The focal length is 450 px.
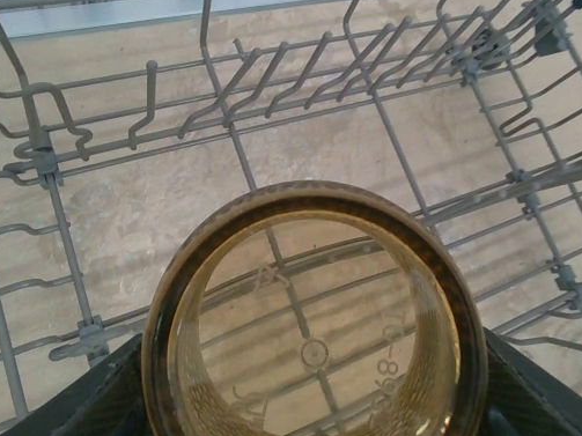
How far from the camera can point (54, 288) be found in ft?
0.893

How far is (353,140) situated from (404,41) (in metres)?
0.116

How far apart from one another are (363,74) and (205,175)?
129mm

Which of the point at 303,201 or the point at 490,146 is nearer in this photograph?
the point at 303,201

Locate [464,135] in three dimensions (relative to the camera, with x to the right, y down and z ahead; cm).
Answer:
(15.0, -7.1, 38.1)

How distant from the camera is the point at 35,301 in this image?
268mm

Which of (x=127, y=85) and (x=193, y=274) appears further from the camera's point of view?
(x=127, y=85)

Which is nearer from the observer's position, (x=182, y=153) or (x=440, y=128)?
(x=182, y=153)

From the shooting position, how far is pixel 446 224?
35.0 cm

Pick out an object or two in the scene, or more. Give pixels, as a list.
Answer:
- amber cup (312,349)

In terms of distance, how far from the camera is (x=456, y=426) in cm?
8.1

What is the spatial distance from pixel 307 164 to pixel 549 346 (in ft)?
0.762

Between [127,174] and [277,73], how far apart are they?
0.139 m

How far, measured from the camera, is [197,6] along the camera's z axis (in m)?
0.369

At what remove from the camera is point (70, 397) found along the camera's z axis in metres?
0.069

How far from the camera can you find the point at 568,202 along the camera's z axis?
0.388 m

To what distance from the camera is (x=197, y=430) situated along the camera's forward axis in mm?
85

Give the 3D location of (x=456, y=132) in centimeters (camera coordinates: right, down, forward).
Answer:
(14.2, -7.4, 38.0)
